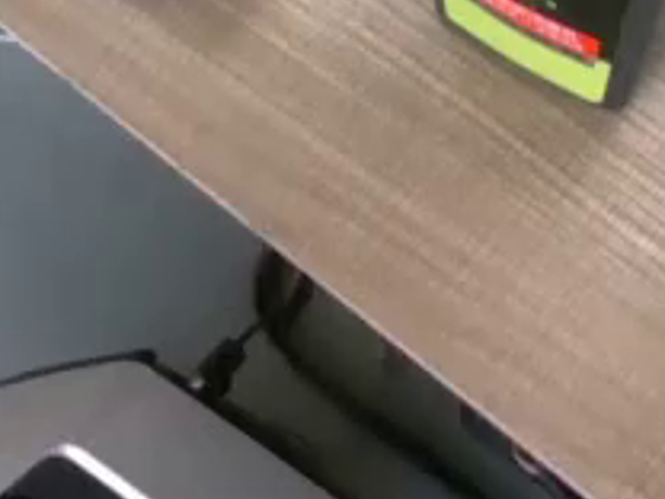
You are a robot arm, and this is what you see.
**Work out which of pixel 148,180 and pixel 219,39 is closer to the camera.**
pixel 219,39

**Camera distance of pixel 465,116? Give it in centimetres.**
30.3 cm

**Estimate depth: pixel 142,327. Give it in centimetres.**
103.6 cm

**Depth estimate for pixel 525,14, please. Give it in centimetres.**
26.0 cm

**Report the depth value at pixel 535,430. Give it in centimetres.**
28.4 cm

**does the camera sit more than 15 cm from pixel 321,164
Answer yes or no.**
yes

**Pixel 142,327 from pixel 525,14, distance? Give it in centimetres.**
82.2 cm

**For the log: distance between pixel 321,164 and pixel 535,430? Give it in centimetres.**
9.7 cm

